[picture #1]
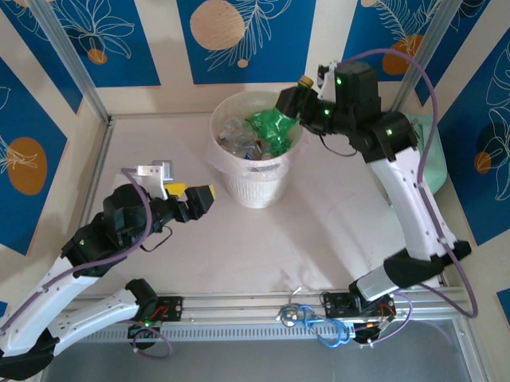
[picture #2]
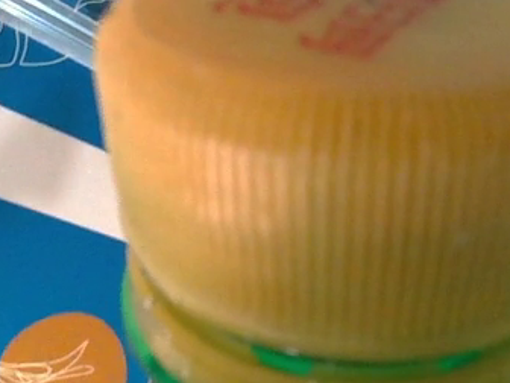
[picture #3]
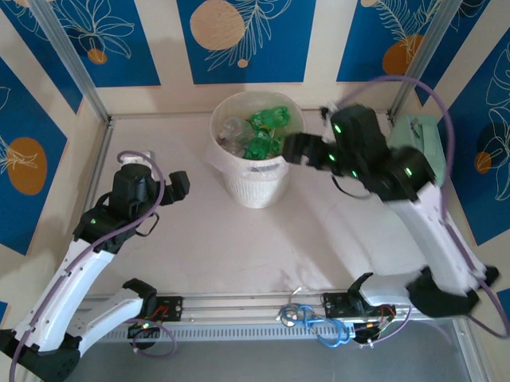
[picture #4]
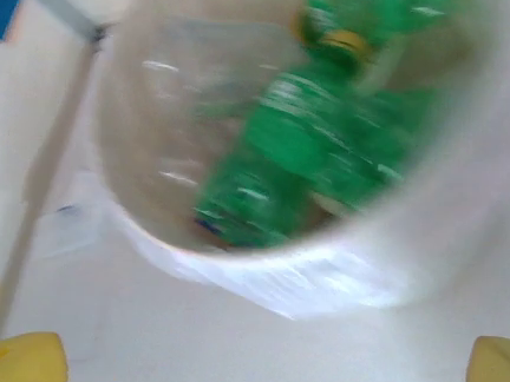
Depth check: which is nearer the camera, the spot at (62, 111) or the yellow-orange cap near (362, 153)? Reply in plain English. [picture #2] Closer: the yellow-orange cap near (362, 153)
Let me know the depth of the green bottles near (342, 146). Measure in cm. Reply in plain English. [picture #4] The green bottles near (342, 146) sits about 24.5 centimeters away.
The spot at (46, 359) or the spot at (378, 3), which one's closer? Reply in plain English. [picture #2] The spot at (378, 3) is nearer.
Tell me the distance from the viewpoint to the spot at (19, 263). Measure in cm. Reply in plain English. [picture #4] I'd estimate 77.9 centimeters.
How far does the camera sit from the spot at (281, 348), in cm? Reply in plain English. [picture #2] About 5.9 centimeters from the camera.
